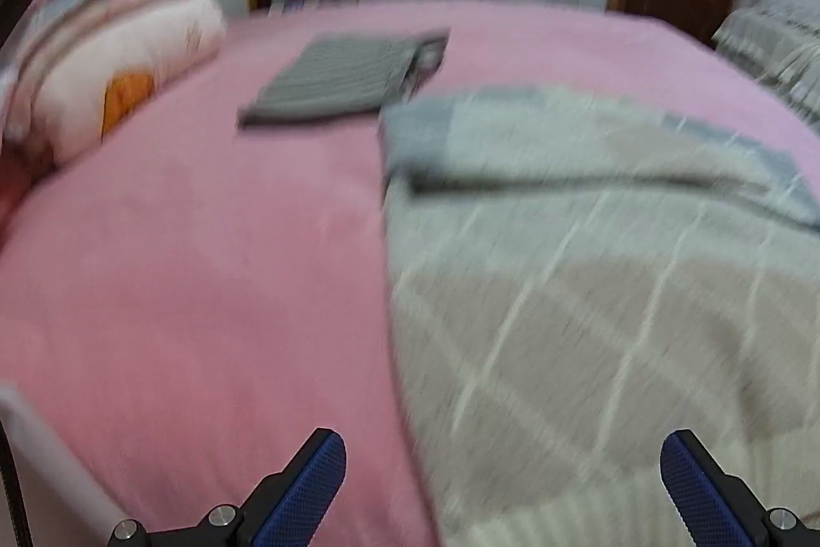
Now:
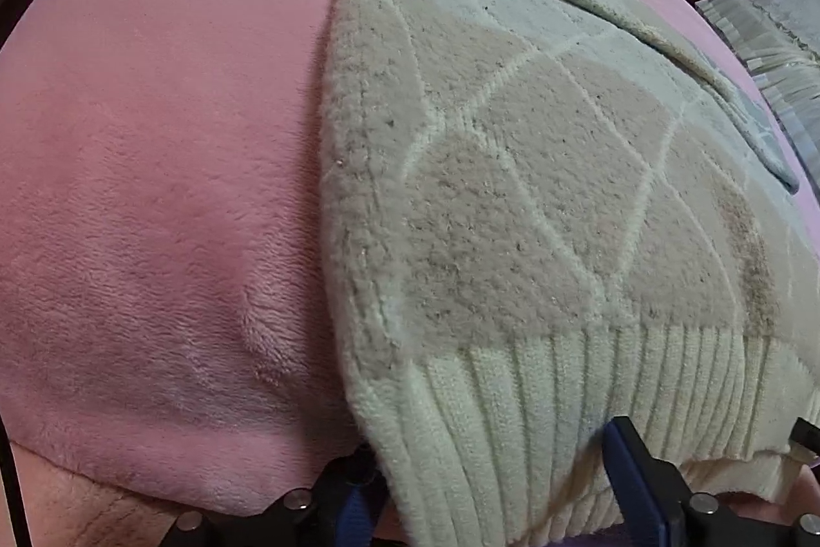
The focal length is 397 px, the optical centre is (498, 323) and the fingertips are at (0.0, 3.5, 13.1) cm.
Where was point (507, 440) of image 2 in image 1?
out of view
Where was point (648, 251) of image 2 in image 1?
[624, 421]
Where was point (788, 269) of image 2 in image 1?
[812, 345]
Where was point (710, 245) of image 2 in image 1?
[692, 385]
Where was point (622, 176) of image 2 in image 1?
[604, 367]
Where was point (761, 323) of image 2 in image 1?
[755, 427]
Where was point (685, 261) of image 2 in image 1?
[659, 414]
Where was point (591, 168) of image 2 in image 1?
[577, 373]
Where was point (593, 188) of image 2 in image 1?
[579, 389]
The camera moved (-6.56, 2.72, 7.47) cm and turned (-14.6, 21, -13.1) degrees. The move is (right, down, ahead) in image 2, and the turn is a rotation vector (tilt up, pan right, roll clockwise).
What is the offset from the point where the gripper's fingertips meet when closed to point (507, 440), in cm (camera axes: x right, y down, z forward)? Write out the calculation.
Match in image 1: out of view, so can't triangulate
Depth: about 9.3 cm
Right of the camera = (x - centre x) * depth / focal length = (507 - 498) * 9.3 / 397 = 0.2 cm
Down from the camera = (y - centre y) * depth / focal length = (440 - 323) * 9.3 / 397 = 2.7 cm
Offset = (right, down, depth) - fingertips = (0.2, 2.7, 9.3) - (0.0, 3.5, 13.1) = (0.2, -0.8, -3.8) cm
Between the fingers? maybe
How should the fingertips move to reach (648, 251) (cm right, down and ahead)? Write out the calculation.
Match in image 1: (624, 421)
Lens distortion: small
Corrected for the turn = (624, 421) rotated by (14.6, -21, 13.1) degrees = (461, 324)
Parallax in x = 461 - 648 = -187 px
Pixels from centre = 461 - 498 = -37 px
Depth = (focal length * move right - pixels from centre * move ahead) / parallax = (397 * (-6.56) - (-37) * 7.47) / (-187) = (-2604.32 - (-276.39)) / (-187) = -2327.93 / (-187) = 12.4 cm
Right of the camera: about 5.0 cm
Down from the camera: about -2.4 cm
Offset = (right, down, depth) - fingertips = (5.0, -2.4, 12.4) - (0.0, 3.5, 13.1) = (5.0, -5.9, -0.7) cm
Between the fingers? no
